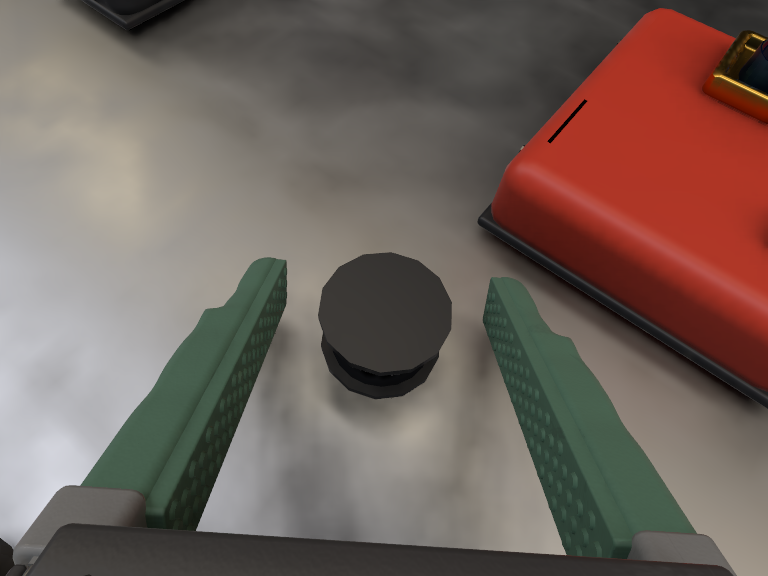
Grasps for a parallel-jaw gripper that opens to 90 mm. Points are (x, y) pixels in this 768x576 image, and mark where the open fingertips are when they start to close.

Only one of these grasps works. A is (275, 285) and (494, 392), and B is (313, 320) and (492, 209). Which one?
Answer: A

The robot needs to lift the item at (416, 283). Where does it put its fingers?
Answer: [[289, 320], [474, 349]]

